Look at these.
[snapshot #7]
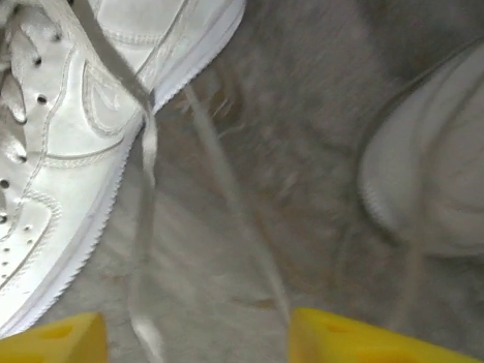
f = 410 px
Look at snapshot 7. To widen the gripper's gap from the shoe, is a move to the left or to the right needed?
Left.

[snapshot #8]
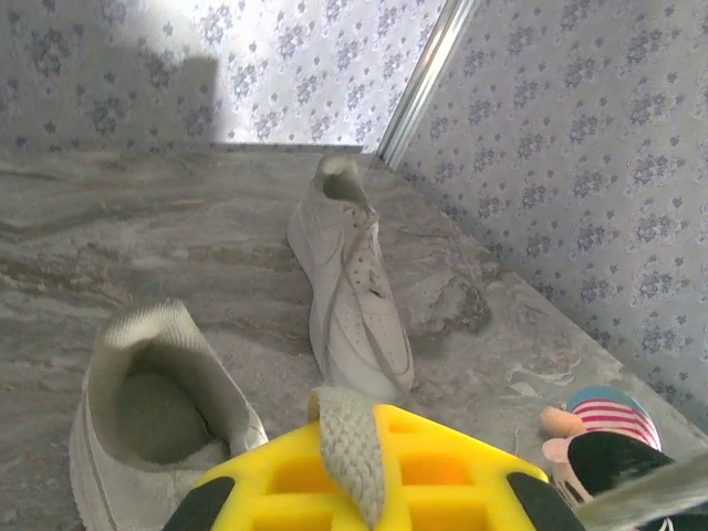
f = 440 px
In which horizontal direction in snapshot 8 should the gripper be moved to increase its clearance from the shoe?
Right.

